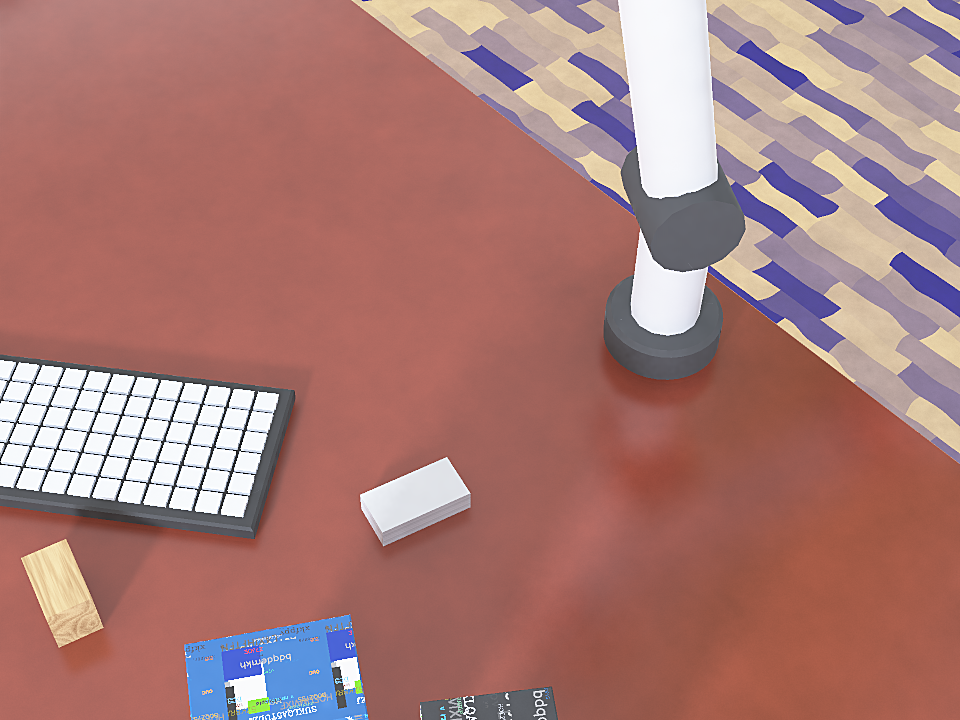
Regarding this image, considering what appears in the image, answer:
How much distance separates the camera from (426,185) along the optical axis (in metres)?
1.280

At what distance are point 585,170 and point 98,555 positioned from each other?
1691mm

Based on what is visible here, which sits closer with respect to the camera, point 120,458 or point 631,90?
point 631,90

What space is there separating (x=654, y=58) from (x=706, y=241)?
0.550 feet

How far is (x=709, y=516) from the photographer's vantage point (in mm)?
1061

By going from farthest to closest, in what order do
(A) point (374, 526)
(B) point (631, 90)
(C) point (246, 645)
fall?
1. (A) point (374, 526)
2. (B) point (631, 90)
3. (C) point (246, 645)

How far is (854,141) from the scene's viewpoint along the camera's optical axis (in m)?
2.646

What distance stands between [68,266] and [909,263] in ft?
5.367

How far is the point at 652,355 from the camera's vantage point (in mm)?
1118

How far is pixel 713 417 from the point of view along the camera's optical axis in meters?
1.119

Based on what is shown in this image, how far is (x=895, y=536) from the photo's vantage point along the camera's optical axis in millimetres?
1051

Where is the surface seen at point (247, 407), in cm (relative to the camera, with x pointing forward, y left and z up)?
(110.1, 17.6, -3.6)

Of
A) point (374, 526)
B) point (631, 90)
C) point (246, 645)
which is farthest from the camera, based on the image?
point (374, 526)

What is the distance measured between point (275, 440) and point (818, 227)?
1.625 meters

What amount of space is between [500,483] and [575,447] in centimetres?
6.6

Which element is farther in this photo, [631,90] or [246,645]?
[631,90]

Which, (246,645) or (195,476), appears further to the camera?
(195,476)

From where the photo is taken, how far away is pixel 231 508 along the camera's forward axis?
41.06 inches

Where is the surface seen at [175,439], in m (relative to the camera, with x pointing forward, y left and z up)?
(1.081, 0.226, -0.059)

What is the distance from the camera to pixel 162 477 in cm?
106.0

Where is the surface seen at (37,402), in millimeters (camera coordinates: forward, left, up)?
(1104, 336, -32)

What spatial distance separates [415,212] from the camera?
4.130 ft

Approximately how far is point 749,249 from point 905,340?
304 mm
